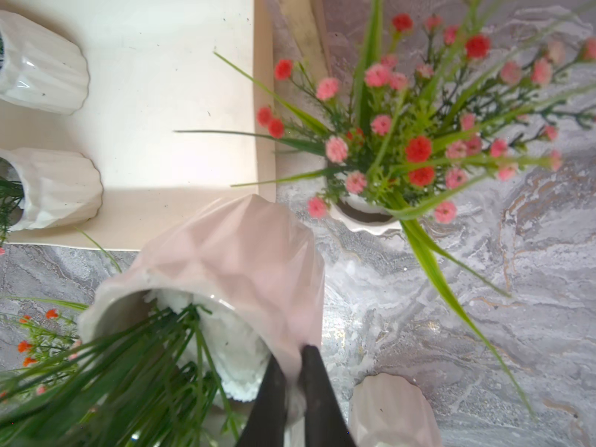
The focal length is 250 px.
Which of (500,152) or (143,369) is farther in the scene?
(500,152)

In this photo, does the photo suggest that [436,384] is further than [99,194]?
No

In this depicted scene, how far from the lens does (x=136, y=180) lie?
323 millimetres

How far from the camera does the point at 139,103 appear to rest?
0.305 meters

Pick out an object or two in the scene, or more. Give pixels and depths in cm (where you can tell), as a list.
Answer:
- white faceted ceramic gypsophila pot (228, 271)
- cream plastic storage box (165, 115): 30.0 cm

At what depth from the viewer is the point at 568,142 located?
0.742ft

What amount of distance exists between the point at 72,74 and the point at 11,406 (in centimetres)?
36.7

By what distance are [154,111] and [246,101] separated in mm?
122

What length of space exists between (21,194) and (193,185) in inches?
7.18

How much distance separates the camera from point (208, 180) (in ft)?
0.985

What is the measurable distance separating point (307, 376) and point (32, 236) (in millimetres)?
380

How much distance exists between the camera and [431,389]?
0.283m

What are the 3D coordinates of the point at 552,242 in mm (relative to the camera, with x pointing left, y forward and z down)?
(-236, 239, 16)

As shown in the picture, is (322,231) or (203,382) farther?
(322,231)

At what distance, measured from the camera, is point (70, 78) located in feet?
0.964

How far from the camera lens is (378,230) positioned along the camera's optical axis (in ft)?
0.632

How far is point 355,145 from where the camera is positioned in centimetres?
11.6

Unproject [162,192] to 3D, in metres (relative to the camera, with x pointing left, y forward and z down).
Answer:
(0.174, 0.317, -0.037)
